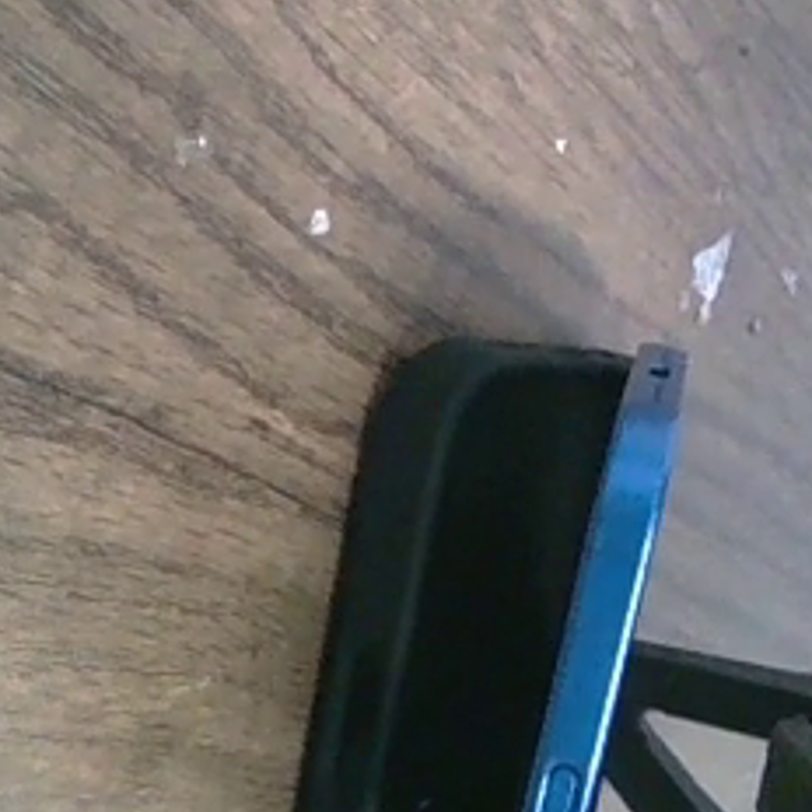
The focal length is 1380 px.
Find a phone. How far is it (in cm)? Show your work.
Pixel: (509, 502)
Edges: (313, 720), (595, 774)
Apparent span = sqrt((595 - 313)^2 + (774 - 720)^2) = 287 px
Physical span: about 3.9 cm
Distance from the camera = focal length * physical span / apparent span = 1380 * 3.9 / 287 = 18.8 cm
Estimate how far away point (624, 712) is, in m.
0.233
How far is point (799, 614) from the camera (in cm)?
34.4
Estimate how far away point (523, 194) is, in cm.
21.3
